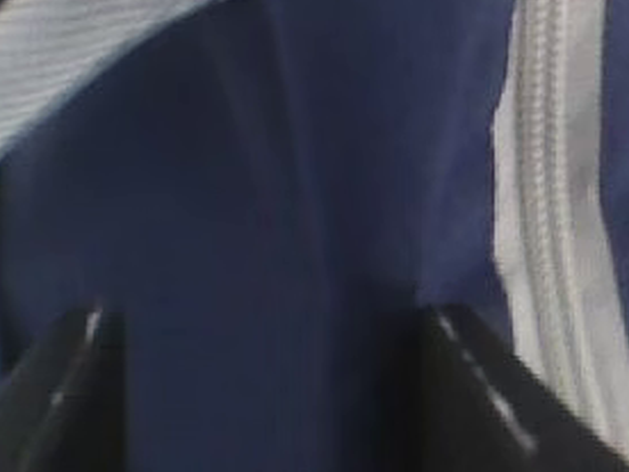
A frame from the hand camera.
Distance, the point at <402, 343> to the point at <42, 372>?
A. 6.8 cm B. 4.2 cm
B

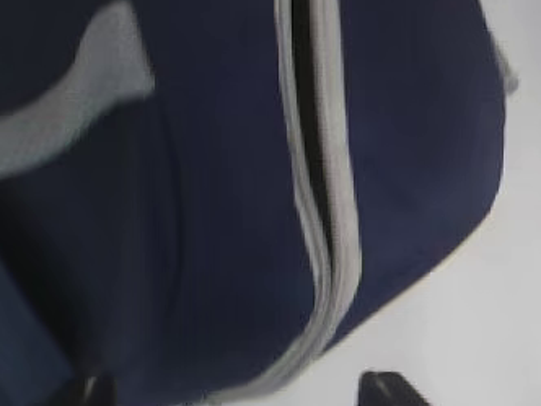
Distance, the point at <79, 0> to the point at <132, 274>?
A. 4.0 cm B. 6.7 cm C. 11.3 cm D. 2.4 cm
B

